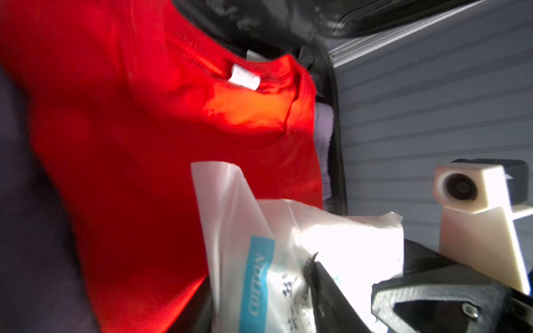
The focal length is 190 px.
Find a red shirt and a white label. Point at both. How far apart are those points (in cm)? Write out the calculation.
Red shirt: at (137, 106), depth ≈ 10.3 cm
White label: at (243, 79), depth ≈ 15.4 cm
Difference in the image plane ≈ 6.3 cm
Depth difference = 15.4 - 10.3 = 5.1 cm
Distance = √(difference in the image plane² + depth difference²) = √(6.3² + 5.1²) = 8.1 cm
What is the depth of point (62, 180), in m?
0.086
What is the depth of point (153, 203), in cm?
10.6
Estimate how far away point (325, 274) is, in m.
0.082
